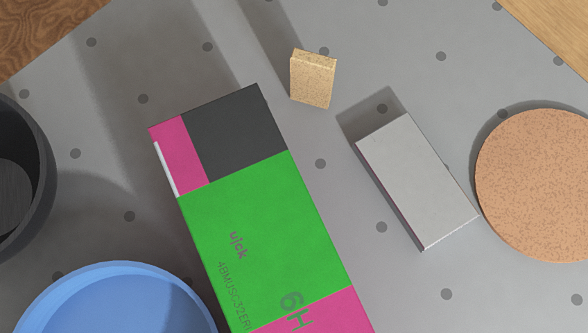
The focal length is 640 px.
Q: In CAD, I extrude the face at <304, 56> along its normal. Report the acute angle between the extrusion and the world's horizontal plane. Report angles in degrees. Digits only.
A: 89
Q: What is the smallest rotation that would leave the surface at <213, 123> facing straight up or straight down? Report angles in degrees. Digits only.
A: 0
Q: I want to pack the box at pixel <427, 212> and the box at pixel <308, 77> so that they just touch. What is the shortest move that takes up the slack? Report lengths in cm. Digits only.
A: 3.0
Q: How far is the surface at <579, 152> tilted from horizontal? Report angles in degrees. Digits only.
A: 0
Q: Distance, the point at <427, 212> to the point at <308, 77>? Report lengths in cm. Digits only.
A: 10.6
